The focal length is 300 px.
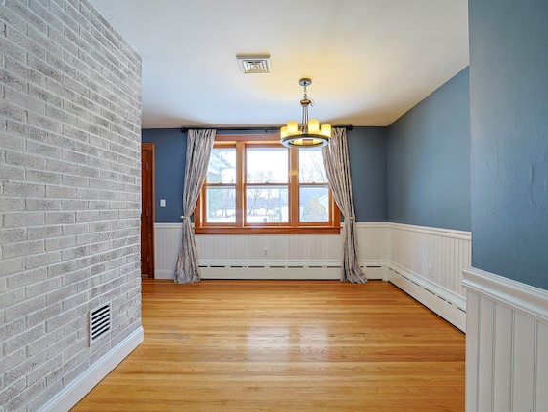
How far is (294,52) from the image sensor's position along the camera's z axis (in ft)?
7.96

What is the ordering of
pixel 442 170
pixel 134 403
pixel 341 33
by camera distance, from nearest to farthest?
pixel 134 403
pixel 341 33
pixel 442 170

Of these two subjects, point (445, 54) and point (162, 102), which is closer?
point (445, 54)

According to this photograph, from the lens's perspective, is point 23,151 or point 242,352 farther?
point 242,352

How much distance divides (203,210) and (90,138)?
3.01 metres

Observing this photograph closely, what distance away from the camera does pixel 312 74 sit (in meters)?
2.84

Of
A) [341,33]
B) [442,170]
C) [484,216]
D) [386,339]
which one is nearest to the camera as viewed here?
[484,216]

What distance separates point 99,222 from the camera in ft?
6.40

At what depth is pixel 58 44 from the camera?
1603 millimetres

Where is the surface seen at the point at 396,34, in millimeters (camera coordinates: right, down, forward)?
(895, -1255, 2163)

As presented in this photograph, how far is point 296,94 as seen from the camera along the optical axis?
3.32 metres

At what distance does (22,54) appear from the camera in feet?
4.53

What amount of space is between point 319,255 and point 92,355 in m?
3.36

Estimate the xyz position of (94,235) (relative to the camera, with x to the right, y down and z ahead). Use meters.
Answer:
(-1.15, 0.19, 1.90)

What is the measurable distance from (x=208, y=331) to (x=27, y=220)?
70.9 inches

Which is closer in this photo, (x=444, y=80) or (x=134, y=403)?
(x=134, y=403)

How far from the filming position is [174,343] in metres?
2.48

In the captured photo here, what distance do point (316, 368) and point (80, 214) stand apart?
6.08ft

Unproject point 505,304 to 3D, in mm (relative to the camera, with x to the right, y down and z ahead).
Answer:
(830, 353, 1060)

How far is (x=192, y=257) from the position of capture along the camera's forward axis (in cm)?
460

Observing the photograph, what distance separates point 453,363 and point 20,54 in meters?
3.19

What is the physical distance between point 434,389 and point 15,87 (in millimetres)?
2813

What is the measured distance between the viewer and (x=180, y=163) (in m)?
4.74
